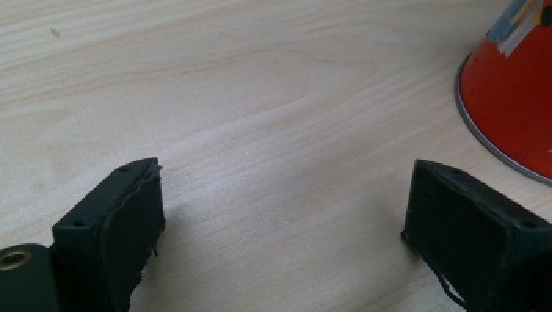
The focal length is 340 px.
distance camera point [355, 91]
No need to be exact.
134 millimeters.
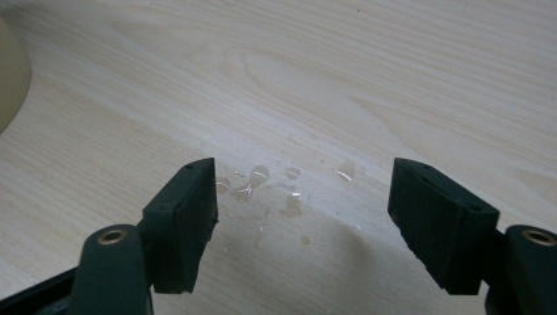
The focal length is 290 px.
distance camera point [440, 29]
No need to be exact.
198 millimeters.
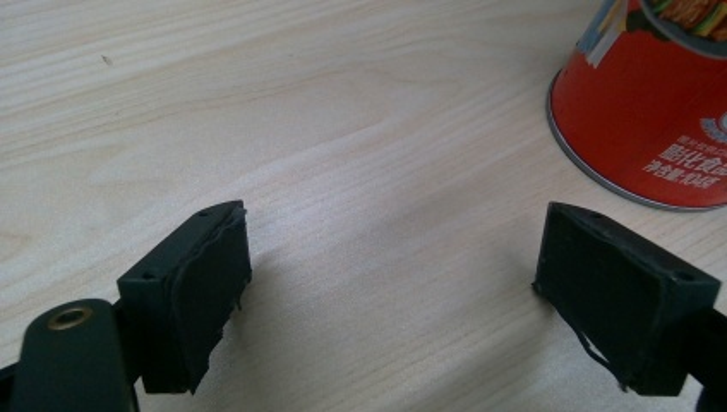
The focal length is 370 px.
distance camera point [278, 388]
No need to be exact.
90 millimeters.
